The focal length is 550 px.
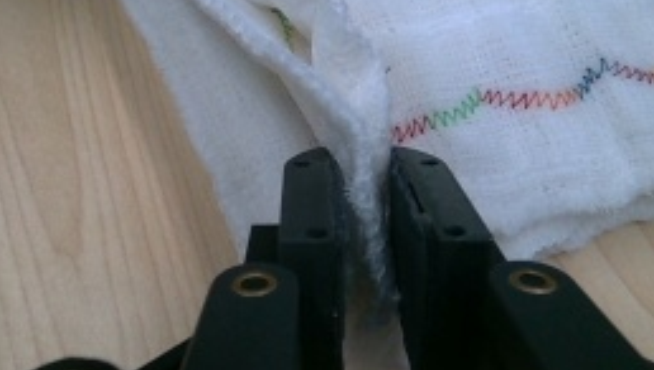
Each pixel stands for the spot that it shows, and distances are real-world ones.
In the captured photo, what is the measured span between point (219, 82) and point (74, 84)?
0.042 meters

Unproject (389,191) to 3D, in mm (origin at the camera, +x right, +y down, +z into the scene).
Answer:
(11, 1, 95)

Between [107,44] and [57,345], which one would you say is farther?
[107,44]

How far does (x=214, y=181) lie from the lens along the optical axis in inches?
5.11

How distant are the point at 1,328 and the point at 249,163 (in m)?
0.064

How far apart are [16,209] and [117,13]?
60 millimetres

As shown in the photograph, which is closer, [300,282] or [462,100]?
[300,282]

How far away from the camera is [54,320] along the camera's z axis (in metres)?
0.119

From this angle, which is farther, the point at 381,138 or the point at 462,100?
the point at 462,100

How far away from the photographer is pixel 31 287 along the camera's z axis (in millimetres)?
121

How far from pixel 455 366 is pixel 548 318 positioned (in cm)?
1.9

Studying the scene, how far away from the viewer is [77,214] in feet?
0.422

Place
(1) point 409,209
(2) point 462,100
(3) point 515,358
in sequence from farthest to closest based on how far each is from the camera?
(2) point 462,100, (1) point 409,209, (3) point 515,358

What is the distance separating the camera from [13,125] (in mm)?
135

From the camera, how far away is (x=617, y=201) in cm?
13.1

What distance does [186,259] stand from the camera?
0.420 ft

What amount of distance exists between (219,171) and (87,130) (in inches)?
1.51

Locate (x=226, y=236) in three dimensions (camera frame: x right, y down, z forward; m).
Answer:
(-0.023, 0.012, 0.128)

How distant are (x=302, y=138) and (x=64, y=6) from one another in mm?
88

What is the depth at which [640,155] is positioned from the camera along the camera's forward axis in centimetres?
13.4

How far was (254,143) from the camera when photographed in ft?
0.387

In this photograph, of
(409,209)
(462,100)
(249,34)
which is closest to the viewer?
(409,209)

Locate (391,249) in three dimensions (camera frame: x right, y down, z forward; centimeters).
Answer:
(1.1, 1.1, 9.3)
